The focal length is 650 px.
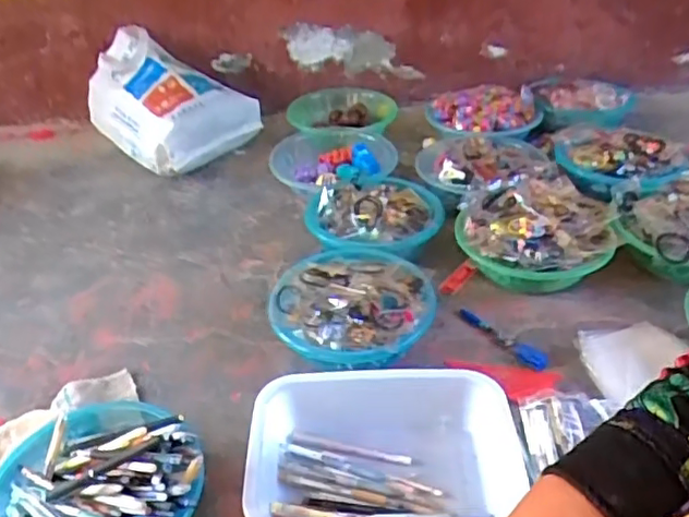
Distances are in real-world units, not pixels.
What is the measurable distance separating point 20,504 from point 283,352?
0.351 m

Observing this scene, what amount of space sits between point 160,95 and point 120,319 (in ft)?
1.998

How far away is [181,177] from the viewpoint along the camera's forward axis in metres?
1.413

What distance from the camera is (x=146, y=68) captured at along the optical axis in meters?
1.531

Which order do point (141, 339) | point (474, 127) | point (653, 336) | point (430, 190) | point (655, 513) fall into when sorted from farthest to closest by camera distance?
point (474, 127), point (430, 190), point (141, 339), point (653, 336), point (655, 513)

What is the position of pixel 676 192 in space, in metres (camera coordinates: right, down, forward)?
(0.536, -0.107, 1.060)

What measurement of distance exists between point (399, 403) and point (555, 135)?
765 mm

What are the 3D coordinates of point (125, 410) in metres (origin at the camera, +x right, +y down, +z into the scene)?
(-0.262, 0.182, 0.778)

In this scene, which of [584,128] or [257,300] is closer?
[257,300]

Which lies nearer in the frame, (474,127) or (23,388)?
(23,388)

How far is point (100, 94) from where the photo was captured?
1.540 metres

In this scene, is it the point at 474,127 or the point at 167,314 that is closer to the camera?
the point at 167,314

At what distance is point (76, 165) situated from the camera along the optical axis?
1514 millimetres

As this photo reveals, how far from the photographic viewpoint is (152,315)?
1.038 meters

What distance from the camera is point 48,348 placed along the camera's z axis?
38.37 inches

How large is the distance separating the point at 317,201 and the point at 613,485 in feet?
2.735

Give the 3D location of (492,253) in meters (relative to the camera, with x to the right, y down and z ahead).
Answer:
(0.220, -0.007, 0.976)

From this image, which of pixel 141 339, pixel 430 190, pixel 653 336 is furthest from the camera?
pixel 430 190

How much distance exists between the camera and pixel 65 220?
131.4 centimetres

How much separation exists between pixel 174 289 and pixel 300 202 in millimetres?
325

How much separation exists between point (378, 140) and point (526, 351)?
0.651 meters

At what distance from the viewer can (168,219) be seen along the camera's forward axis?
4.237ft

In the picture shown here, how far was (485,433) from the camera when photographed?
2.603 ft
